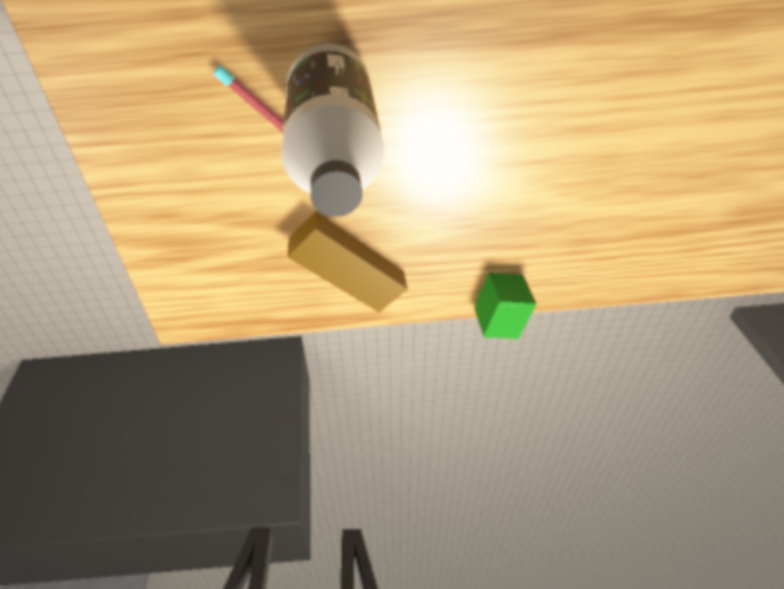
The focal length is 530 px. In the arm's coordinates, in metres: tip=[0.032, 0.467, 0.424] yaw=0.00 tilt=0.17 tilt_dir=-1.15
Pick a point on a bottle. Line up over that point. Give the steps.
Bottle: at (331, 128)
Where the gripper would land: (307, 45)
Offset right in the picture: about 0.014 m
Offset up in the picture: about -0.007 m
Picture right, in the arm's axes = (cos(yaw), sin(yaw)) = (cos(0.00), sin(0.00)) = (1.000, 0.000)
Picture up, in the arm's axes = (-sin(yaw), cos(yaw)) = (0.000, 1.000)
Move = offset right * picture right + offset up * picture up = 0.014 * (1.000, 0.000) + (-0.007) * (0.000, 1.000) = (0.014, -0.007) m
Goal = tip + move = (0.032, 0.467) + (0.014, -0.007) = (0.046, 0.460) m
Length of the move = sqrt(0.014^2 + (-0.007)^2) = 0.016 m
Lined up to begin with (within 0.02 m)? 0.016 < 0.02, so yes
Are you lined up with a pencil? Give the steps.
Pencil: at (248, 96)
Where the gripper would land: (307, 45)
Offset right in the picture: about -0.046 m
Offset up in the picture: about -0.034 m
Picture right, in the arm's axes = (cos(yaw), sin(yaw)) = (cos(0.00), sin(0.00)) = (1.000, 0.000)
Picture up, in the arm's axes = (-sin(yaw), cos(yaw)) = (0.000, 1.000)
Move = offset right * picture right + offset up * picture up = -0.046 * (1.000, 0.000) + (-0.034) * (0.000, 1.000) = (-0.046, -0.034) m
Goal = tip + move = (0.032, 0.467) + (-0.046, -0.034) = (-0.014, 0.433) m
Length of the move = sqrt((-0.046)^2 + (-0.034)^2) = 0.057 m
Lined up (within 0.02 m)? 0.057 >= 0.02, so no
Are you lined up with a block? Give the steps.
Block: at (346, 263)
Where the gripper would land: (307, 45)
Offset right in the picture: about 0.029 m
Offset up in the picture: about -0.187 m
Picture right, in the arm's axes = (cos(yaw), sin(yaw)) = (cos(0.00), sin(0.00)) = (1.000, 0.000)
Picture up, in the arm's axes = (-sin(yaw), cos(yaw)) = (0.000, 1.000)
Move = offset right * picture right + offset up * picture up = 0.029 * (1.000, 0.000) + (-0.187) * (0.000, 1.000) = (0.029, -0.187) m
Goal = tip + move = (0.032, 0.467) + (0.029, -0.187) = (0.061, 0.280) m
Length of the move = sqrt(0.029^2 + (-0.187)^2) = 0.189 m
Lined up (within 0.02 m)? 0.189 >= 0.02, so no
